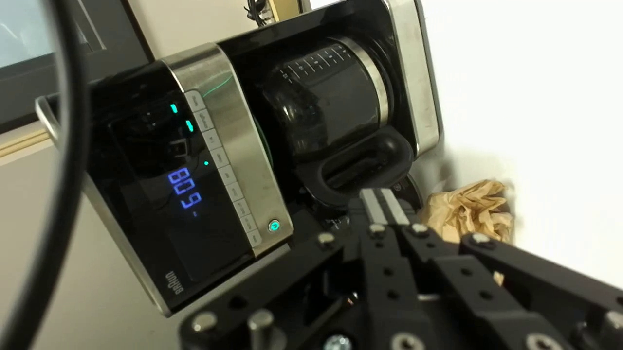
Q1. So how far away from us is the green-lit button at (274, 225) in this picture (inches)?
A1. Roughly 12.7 inches

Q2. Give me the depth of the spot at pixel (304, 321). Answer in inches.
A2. Roughly 4.4 inches

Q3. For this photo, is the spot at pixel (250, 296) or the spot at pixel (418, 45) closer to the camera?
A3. The spot at pixel (250, 296)

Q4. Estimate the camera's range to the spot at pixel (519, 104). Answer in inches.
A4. Roughly 13.2 inches

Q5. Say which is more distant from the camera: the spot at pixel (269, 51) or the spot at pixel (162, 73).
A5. The spot at pixel (269, 51)

